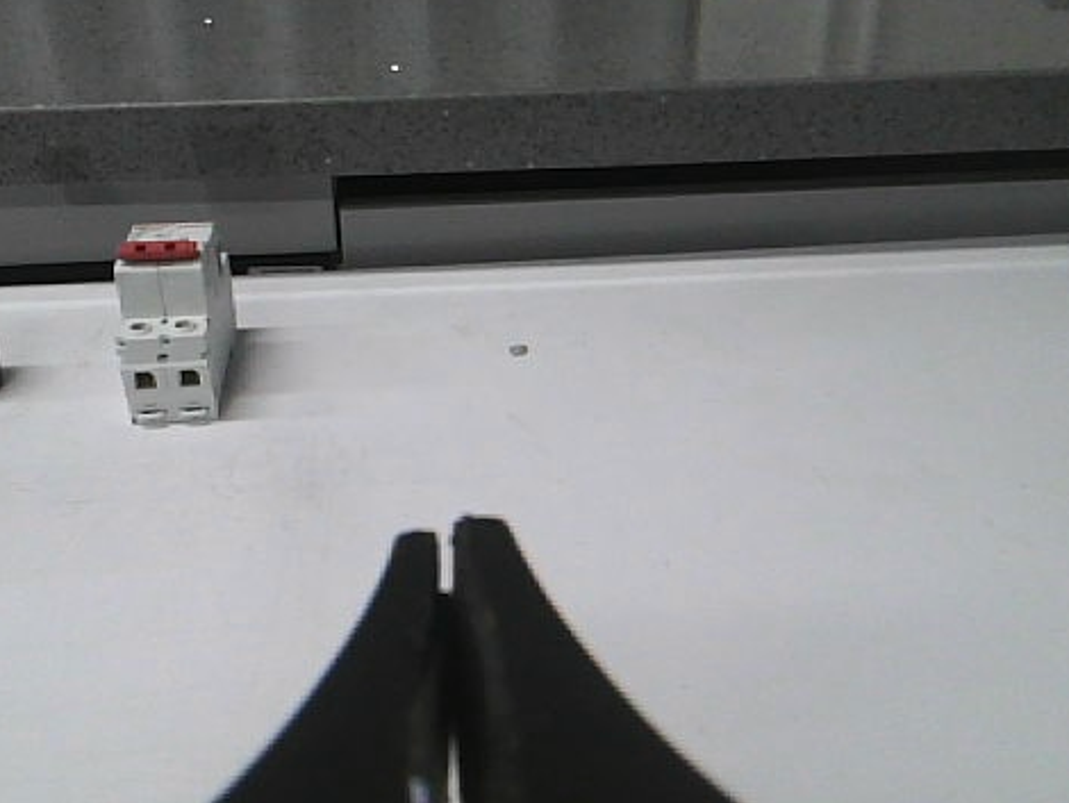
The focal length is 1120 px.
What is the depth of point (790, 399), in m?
0.47
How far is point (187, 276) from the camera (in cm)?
45.0
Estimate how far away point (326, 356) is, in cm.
51.4
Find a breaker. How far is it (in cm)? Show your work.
Location: (171, 269)
Edges: (172, 223), (178, 421)
Apparent span = √((178 − 172)² + (421 − 223)²) = 198 px
True span ≈ 8.3 cm
Distance from the camera = focal length × true span / apparent span = 1120 × 8.3 / 198 = 46.9 cm
